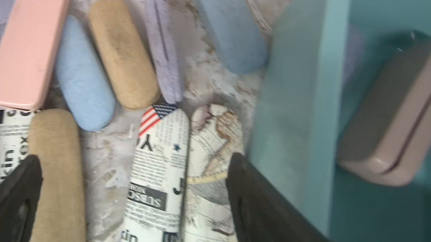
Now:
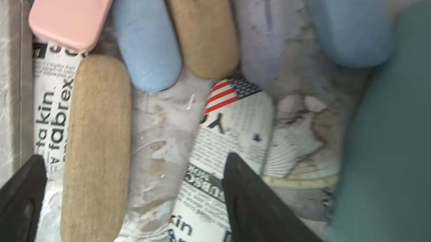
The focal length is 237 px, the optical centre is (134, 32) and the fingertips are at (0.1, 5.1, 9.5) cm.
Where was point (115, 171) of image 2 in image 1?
[70, 204]
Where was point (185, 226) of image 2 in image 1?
[132, 237]
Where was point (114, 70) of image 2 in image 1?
[59, 119]
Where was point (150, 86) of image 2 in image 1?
[93, 125]
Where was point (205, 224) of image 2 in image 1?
[146, 231]
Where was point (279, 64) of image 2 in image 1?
[178, 85]
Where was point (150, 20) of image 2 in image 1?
[86, 72]
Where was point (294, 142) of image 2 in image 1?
[205, 144]
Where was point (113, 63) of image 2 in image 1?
[59, 113]
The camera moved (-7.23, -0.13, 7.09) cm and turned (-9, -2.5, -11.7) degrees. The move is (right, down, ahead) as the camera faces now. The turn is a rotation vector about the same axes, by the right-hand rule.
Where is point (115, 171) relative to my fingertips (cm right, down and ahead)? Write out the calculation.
Match in image 1: (70, 204)
Lens distortion: small
Without the rotation = (70, 204) rotated by (9, 2.5, 11.7) degrees = (59, 138)
Shift in x = 59 - 115 = -56 px
Pixels from centre = 59 - 134 = -75 px
Depth = (focal length * move right - pixels from centre * move ahead) / shift = (237 * (-7.23) - (-75) * 7.09) / (-56) = (-1713.51 - (-531.75)) / (-56) = -1181.76 / (-56) = 21.1 cm
Right of the camera: about -1.7 cm
Down from the camera: about 11.5 cm
Offset = (right, down, depth) - fingertips = (-1.7, 11.5, 21.1) - (0.1, 5.1, 9.5) = (-1.8, 6.4, 11.6) cm
Is that point where the fingertips would close? no
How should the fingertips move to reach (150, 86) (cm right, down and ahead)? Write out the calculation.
Match in image 1: (93, 125)
Lens distortion: small
Without the rotation = (93, 125) rotated by (9, 2.5, 11.7) degrees = (92, 75)
Shift in x = 92 - 150 = -58 px
Pixels from centre = 92 - 134 = -42 px
Depth = (focal length * move right - pixels from centre * move ahead) / shift = (237 * (-7.23) - (-42) * 7.09) / (-58) = (-1713.51 - (-297.78)) / (-58) = -1415.73 / (-58) = 24.4 cm
Right of the camera: about 1.6 cm
Down from the camera: about 5.2 cm
Offset = (right, down, depth) - fingertips = (1.6, 5.2, 24.4) - (0.1, 5.1, 9.5) = (1.5, 0.1, 14.9) cm
Is that point where the fingertips would close? no
